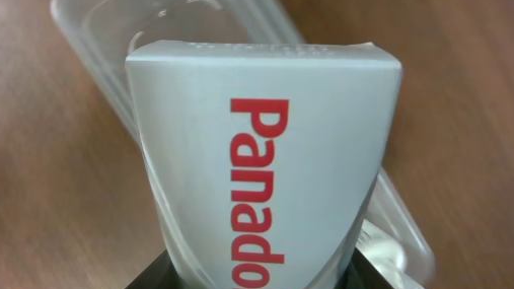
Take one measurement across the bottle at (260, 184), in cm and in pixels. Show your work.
Actual span ≈ 4.9 cm
Edges: (150, 183), (372, 186)
Span in the image = √((372 - 150)² + (186 - 183)²) = 222 px
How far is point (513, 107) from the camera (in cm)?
34.8
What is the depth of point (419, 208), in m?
0.344
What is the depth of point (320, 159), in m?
0.067
